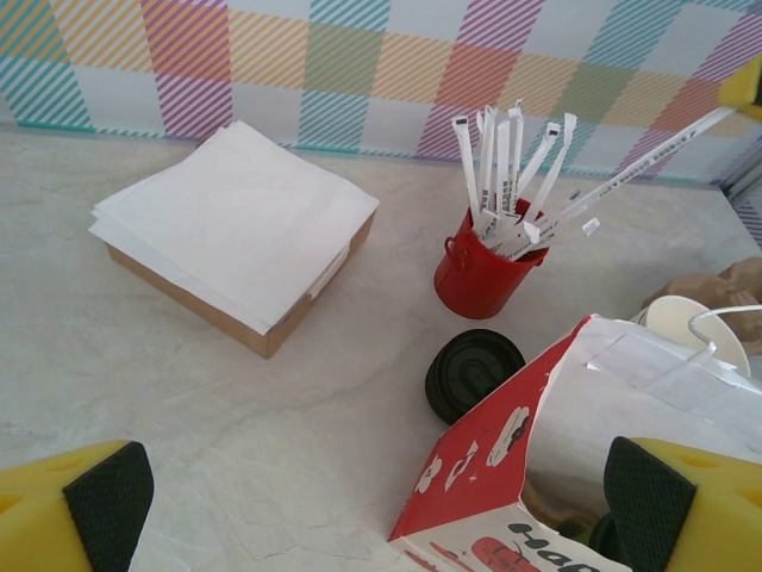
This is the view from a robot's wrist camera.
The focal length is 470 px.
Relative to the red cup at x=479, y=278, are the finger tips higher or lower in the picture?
lower
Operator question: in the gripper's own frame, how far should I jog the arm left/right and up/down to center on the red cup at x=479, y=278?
4.3 in right, 5.2 in down
